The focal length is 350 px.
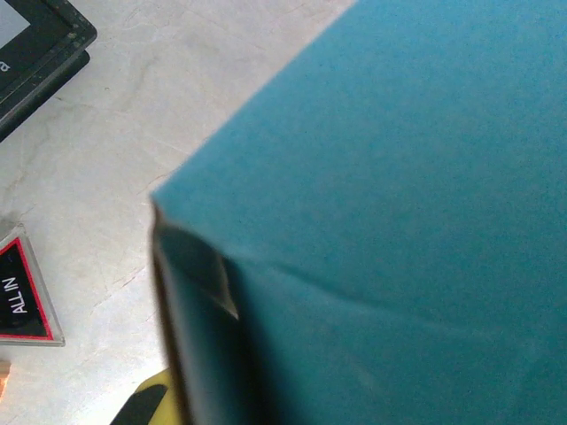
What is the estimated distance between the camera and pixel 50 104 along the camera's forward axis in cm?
18.4

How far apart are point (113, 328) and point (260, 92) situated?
0.604 ft

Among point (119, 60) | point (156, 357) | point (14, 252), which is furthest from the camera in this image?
point (156, 357)

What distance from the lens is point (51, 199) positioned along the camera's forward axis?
7.37 inches

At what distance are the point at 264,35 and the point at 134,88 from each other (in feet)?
0.338

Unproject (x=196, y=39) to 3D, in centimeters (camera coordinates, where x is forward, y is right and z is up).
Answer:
(22.3, -5.3, 11.2)

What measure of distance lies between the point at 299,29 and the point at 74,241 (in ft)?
0.710

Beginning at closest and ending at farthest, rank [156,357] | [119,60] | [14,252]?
[14,252] < [119,60] < [156,357]

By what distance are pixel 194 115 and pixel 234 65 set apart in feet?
0.153

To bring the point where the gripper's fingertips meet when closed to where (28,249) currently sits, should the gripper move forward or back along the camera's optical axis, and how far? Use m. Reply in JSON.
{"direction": "forward", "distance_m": 0.084}

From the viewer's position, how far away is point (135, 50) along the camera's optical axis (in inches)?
8.03

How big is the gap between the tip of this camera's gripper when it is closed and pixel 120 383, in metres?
0.172

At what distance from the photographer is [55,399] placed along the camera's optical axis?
195 mm

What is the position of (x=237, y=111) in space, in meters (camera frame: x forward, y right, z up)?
(0.242, -0.028, 0.071)

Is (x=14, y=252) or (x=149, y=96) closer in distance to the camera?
(x=14, y=252)

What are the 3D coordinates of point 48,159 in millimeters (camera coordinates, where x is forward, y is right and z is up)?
(185, -123, 29)

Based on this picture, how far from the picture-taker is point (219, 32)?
23.1 centimetres

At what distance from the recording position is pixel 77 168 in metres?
0.193

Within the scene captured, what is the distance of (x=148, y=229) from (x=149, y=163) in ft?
0.135

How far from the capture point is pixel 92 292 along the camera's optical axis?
202 millimetres

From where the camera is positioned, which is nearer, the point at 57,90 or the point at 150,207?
the point at 57,90

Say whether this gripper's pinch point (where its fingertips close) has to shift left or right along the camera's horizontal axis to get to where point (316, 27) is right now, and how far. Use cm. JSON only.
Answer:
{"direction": "right", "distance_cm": 2.9}

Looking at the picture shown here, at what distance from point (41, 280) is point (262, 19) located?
0.218 metres

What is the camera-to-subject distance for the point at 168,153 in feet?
0.720

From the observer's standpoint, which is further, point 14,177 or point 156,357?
point 156,357

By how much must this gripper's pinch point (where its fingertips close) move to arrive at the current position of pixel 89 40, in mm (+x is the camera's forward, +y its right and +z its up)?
(62, -86, 113)

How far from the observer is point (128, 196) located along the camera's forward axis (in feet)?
0.684
